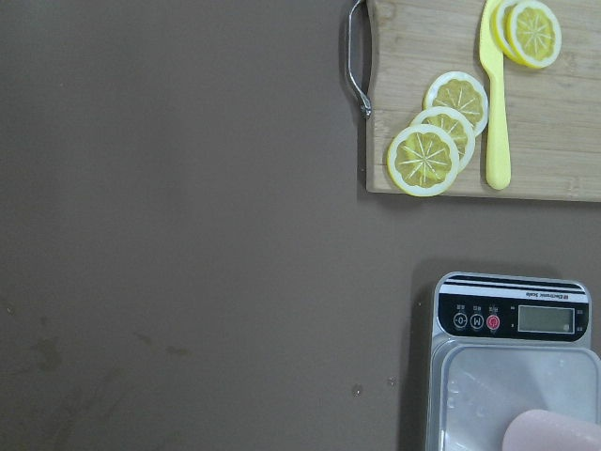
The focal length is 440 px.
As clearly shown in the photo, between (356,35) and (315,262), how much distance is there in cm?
19.2

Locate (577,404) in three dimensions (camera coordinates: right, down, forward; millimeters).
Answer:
(220, 140, 346)

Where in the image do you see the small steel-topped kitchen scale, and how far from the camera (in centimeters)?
[512, 320], 35.6 centimeters

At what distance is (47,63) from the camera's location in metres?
0.319

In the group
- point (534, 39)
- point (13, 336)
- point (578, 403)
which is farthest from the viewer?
point (534, 39)

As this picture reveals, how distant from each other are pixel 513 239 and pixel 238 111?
0.855 ft

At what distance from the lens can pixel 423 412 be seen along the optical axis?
1.147ft

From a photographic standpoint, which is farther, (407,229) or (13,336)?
(407,229)

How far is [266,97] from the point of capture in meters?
0.349

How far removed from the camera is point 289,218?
34.7 cm

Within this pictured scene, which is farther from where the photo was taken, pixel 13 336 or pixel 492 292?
pixel 492 292

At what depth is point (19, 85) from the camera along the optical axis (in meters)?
0.314

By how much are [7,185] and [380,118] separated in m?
0.280

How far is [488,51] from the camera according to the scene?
363 mm

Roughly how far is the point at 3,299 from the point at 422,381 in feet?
1.058

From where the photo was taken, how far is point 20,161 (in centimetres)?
31.2

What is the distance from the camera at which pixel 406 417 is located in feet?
1.171

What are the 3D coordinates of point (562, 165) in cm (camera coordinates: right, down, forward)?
(22.8, -5.4, 37.9)
